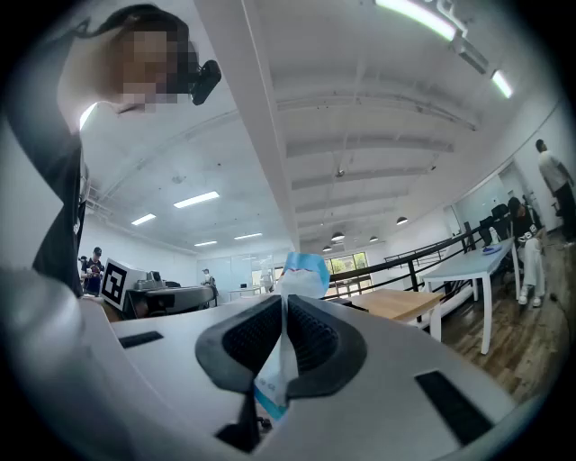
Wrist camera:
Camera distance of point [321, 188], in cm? Estimated at 472 cm.
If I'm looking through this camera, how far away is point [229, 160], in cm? The camera is 300 cm from point [229, 160].
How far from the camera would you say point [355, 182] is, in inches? Approximately 179 in.
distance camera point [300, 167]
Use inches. Around 143 in.
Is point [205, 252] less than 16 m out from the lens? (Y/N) Y
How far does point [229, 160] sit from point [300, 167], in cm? Straight line: 191 cm.
